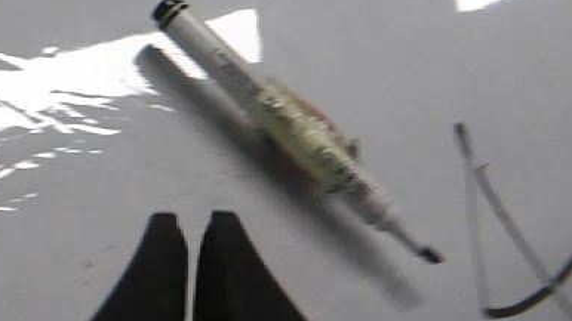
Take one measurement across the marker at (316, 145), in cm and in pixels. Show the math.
Real span ~ 14.5 cm
Opposite edges: (162, 2), (441, 260)
Span in the image = sqrt((441 - 162)**2 + (260 - 2)**2) = 380 px
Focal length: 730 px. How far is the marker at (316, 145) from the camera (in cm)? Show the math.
Distance from the camera = focal length * real span / span in the image = 730 * 14.5 / 380 = 27.9 cm
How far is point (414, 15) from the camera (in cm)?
34.6
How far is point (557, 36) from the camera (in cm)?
36.7
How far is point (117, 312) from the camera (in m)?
0.083
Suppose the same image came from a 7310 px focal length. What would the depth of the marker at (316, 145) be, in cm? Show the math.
Distance from the camera = focal length * real span / span in the image = 7310 * 14.5 / 380 = 278.9 cm
